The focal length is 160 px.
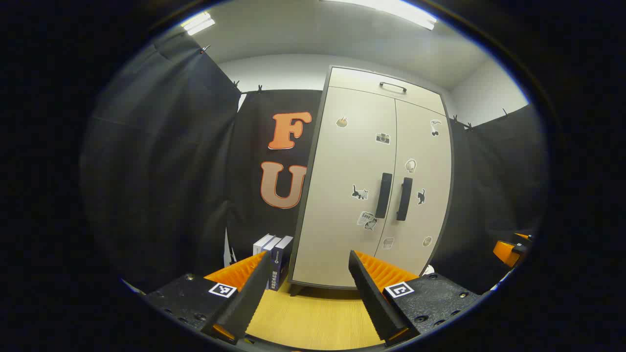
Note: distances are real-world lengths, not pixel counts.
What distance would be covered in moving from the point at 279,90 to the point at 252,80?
1.257 ft

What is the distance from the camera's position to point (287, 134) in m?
1.007

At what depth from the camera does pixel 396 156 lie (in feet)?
1.552

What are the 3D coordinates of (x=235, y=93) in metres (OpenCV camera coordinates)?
(-0.601, -0.771, 0.965)

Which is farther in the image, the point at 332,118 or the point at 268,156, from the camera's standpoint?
the point at 268,156

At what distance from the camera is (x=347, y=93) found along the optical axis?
48.6 centimetres

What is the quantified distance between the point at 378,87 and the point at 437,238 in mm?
710

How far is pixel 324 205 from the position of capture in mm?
477

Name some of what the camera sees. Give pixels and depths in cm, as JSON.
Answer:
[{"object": "shoe cabinet", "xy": [372, 181], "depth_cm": 47.5}]

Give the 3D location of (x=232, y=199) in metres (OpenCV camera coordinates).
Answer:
(-0.578, 0.176, 1.034)

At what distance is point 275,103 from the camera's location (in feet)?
3.386

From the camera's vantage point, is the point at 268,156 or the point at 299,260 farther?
the point at 268,156

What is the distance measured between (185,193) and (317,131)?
0.816 m

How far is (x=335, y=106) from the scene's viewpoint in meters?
0.486

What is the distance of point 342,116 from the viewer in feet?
1.587

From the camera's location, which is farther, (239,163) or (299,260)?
(239,163)

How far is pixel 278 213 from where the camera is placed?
3.342 feet

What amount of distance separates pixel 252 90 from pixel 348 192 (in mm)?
1280
